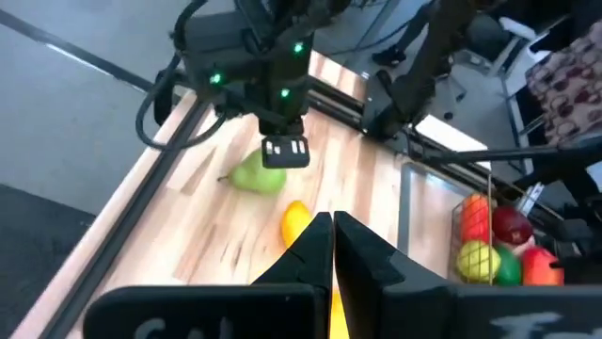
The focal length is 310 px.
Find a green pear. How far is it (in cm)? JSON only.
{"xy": [254, 178], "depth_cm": 47.5}
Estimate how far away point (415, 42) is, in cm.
203.3
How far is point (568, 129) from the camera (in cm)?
217.7
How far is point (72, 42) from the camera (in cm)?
144.5
